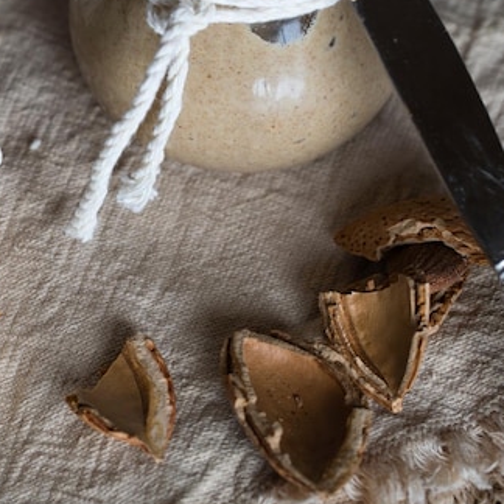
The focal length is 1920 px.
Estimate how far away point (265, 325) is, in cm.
39.6
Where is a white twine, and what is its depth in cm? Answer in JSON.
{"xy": [170, 73], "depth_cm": 38.2}
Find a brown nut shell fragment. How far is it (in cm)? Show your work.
Position in the image: (297, 408)
Opposite edges: (237, 332), (349, 476)
Size in pixels = sqrt((349 - 237)**2 + (476 - 332)**2) = 182 px
Real size ~ 3.6 cm
Distance from the camera = focal length * real size / size in pixels = 1920 * 3.6 / 182 = 38.0 cm
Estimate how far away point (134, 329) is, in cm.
39.5
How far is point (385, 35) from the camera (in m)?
0.378
